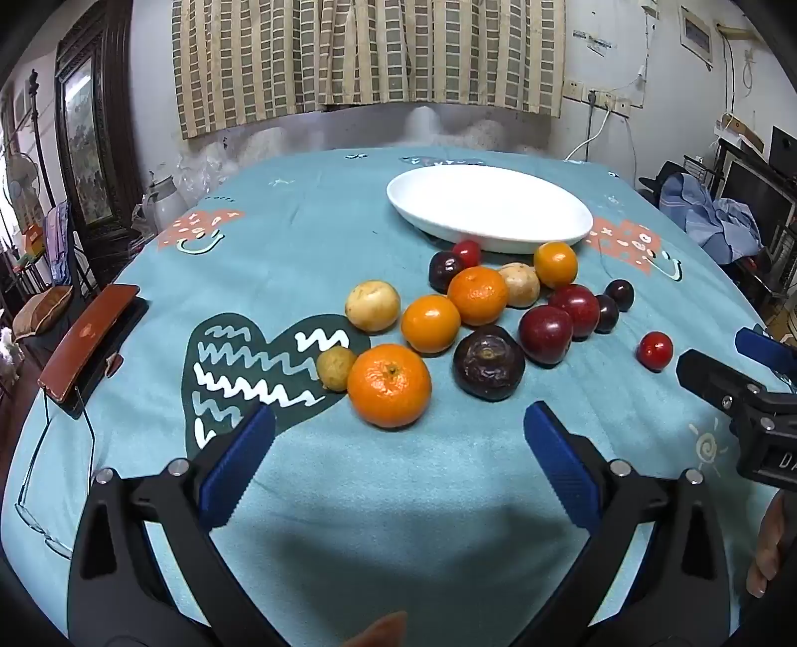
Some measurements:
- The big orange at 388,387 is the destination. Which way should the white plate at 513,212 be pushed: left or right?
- Left
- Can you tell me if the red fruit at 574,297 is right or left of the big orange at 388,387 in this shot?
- Right
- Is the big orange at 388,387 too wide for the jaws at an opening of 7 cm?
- No
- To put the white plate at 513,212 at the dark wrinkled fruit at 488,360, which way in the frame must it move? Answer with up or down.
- Down
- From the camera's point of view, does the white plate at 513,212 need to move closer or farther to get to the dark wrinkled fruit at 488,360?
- Closer
